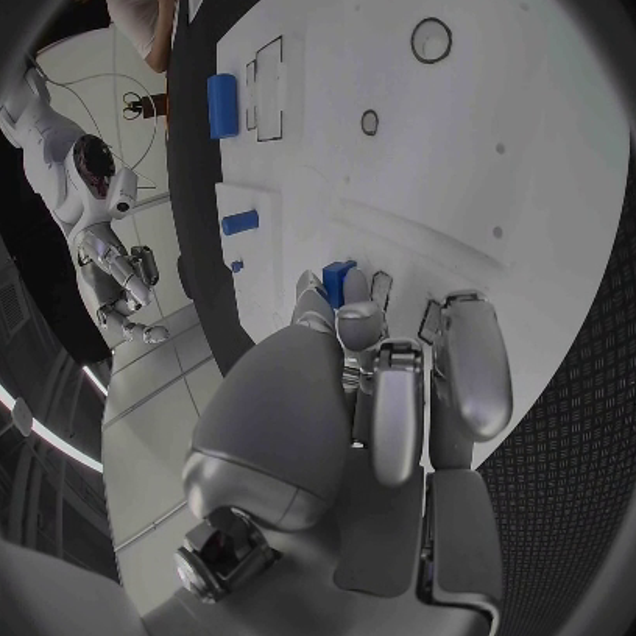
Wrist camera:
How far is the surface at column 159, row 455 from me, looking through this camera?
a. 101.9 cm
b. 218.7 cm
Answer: a
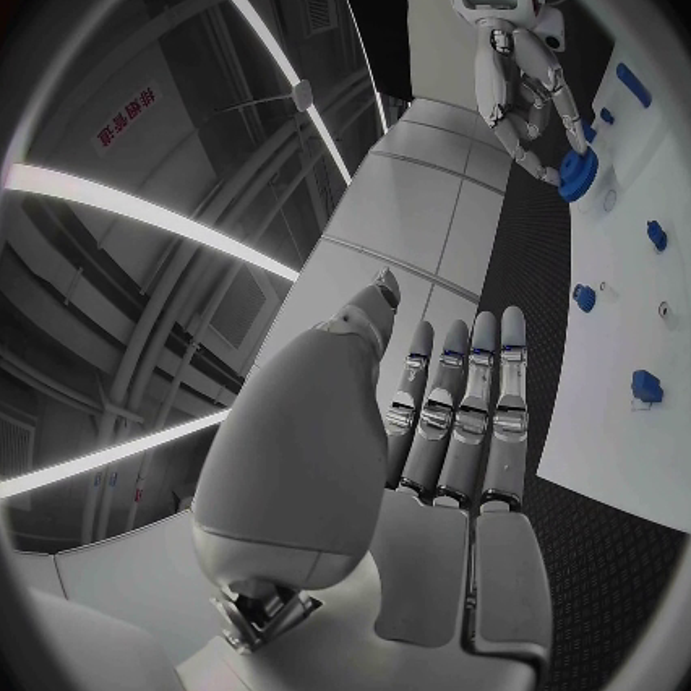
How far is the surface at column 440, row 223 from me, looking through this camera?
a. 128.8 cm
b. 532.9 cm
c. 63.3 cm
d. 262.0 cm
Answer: a
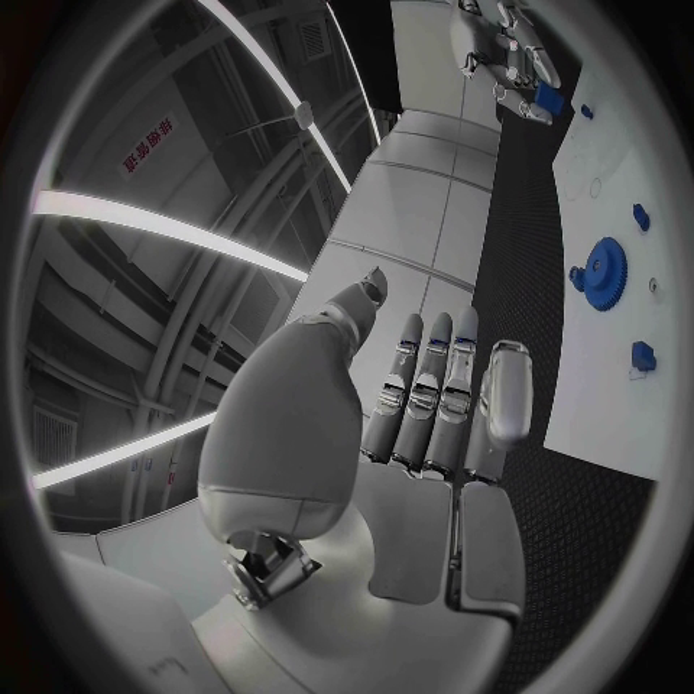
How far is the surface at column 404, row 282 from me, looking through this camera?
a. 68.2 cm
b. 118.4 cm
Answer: b
